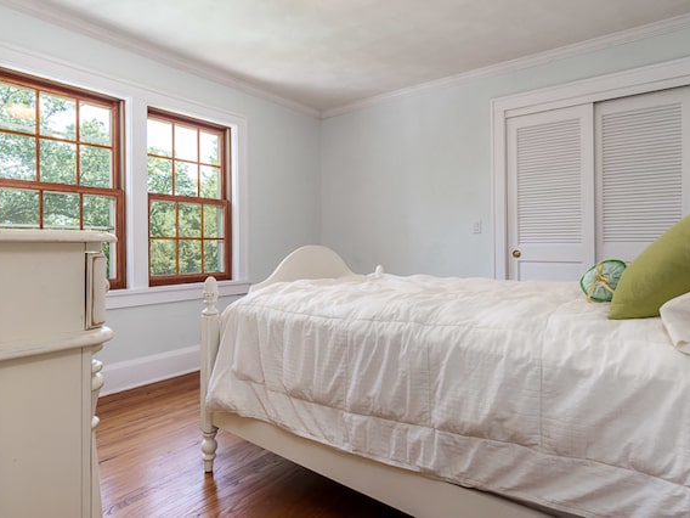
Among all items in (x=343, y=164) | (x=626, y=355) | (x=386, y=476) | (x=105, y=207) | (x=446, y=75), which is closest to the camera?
(x=626, y=355)

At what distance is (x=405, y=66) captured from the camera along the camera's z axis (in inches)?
135

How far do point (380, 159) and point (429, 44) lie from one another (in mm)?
1278

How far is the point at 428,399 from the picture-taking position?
115 cm

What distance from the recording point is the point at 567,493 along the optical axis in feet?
3.10

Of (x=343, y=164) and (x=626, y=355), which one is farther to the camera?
(x=343, y=164)

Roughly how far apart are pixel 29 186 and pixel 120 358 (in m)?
1.25

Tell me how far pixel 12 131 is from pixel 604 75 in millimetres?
3939

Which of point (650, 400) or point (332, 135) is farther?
point (332, 135)

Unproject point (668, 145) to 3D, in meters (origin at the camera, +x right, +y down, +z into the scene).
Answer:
(2.21, -0.77, 2.89)

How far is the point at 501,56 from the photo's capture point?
329cm

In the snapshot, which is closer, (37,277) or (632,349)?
(37,277)

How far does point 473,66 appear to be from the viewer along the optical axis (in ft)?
11.4

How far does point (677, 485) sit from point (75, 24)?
3565mm

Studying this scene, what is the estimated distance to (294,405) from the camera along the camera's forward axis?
1474 mm

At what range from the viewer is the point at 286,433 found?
1.54m

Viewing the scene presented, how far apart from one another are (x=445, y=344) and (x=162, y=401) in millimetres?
2225

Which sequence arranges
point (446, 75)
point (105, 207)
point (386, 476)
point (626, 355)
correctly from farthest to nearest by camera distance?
point (446, 75) → point (105, 207) → point (386, 476) → point (626, 355)

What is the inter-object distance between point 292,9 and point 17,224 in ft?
6.94

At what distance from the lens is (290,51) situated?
316 centimetres

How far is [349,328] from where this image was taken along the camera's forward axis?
1349mm

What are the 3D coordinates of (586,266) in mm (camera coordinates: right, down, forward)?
(1795, 59, 3155)

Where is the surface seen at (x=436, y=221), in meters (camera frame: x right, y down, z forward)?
(0.83, -0.34, 3.84)
